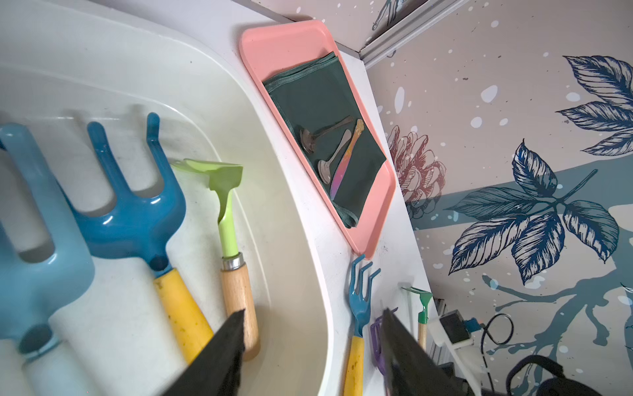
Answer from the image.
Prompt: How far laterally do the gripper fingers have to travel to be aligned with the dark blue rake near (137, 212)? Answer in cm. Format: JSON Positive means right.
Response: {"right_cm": -13}

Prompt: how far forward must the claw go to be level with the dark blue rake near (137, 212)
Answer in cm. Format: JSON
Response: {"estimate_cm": 8}

